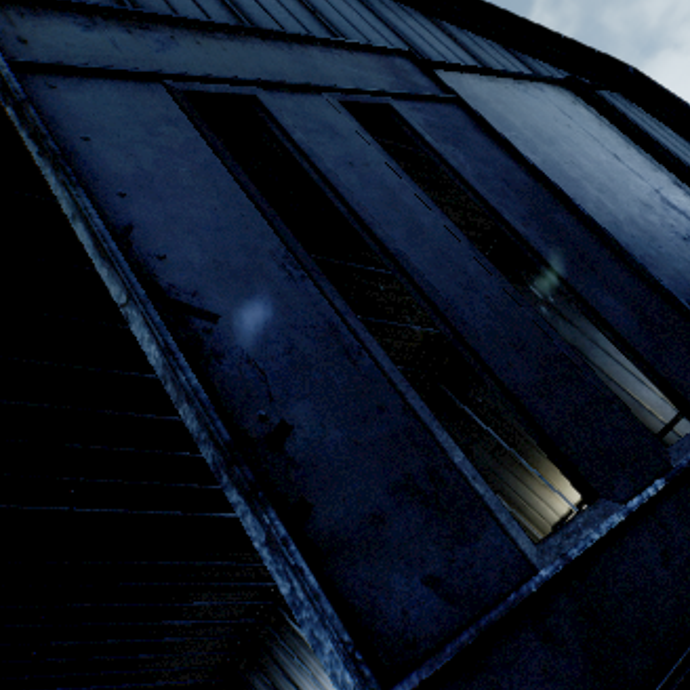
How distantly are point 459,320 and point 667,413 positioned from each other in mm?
10832

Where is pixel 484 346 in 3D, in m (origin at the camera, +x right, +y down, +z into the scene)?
(0.93, 0.00, 4.40)

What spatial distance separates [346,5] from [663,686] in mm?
8425

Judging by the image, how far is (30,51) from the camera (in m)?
4.84

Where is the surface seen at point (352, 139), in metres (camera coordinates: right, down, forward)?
(0.07, -1.79, 5.74)

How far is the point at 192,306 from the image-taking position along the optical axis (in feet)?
12.2

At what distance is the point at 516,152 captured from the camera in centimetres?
687

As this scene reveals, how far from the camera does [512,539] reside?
3388 millimetres

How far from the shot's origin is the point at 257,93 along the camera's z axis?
566 cm

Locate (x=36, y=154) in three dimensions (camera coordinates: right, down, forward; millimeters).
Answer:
(-1858, -1174, 4267)

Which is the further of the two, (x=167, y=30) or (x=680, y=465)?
(x=167, y=30)

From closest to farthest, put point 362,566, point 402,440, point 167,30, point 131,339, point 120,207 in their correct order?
point 362,566
point 402,440
point 120,207
point 167,30
point 131,339

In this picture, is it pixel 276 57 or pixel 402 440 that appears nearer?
pixel 402 440

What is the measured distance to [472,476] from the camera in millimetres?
3582

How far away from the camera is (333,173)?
521cm

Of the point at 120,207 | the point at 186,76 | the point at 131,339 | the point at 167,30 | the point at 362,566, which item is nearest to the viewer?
the point at 362,566

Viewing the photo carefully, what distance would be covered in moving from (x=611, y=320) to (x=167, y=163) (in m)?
3.54

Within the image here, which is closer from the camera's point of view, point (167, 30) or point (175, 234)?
point (175, 234)

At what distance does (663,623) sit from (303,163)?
3.95m

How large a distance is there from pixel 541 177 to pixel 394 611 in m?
5.07

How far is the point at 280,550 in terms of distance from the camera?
2.91 m

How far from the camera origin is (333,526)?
3101mm

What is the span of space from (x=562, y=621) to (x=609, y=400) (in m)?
1.78
